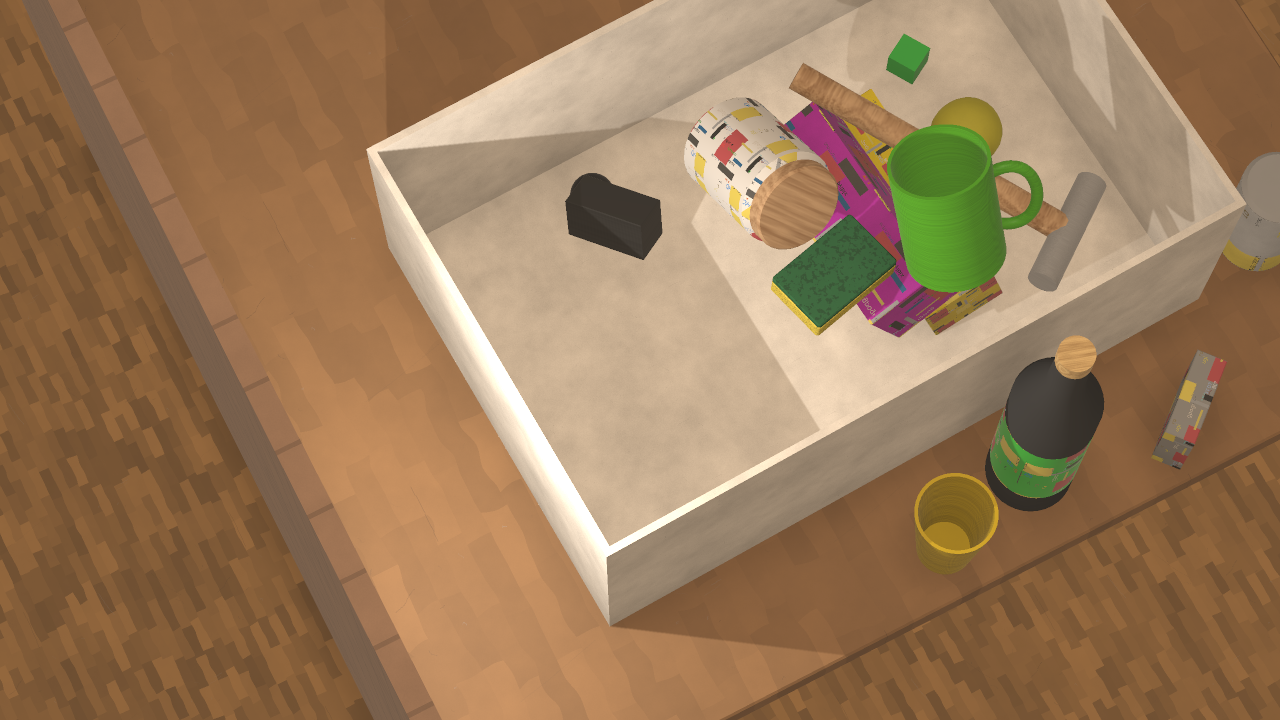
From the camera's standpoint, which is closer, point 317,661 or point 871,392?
point 871,392

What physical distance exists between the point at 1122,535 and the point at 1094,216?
0.939m

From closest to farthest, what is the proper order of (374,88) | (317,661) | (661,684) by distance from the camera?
(661,684) → (374,88) → (317,661)

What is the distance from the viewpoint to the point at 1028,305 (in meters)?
2.576

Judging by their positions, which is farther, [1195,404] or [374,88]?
[374,88]

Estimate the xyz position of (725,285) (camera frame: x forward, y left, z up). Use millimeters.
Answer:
(2583, -76, 66)

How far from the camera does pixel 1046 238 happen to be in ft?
8.141

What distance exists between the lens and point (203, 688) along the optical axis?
11.171 feet

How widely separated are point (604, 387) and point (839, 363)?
0.681 feet

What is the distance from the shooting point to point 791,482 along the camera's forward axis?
7.810 ft

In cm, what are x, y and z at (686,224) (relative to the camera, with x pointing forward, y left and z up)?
(260.3, -4.2, 12.1)

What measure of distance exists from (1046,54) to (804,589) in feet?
1.748

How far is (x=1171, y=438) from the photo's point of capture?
8.102ft

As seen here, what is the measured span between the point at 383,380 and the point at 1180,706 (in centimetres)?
125.8

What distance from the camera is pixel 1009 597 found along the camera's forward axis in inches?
135.40

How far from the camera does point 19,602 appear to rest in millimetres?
3440

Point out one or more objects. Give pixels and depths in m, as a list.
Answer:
- bottle (1046, 428): 2.329 m
- cup (953, 521): 2.505 m

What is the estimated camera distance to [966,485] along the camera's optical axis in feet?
7.977
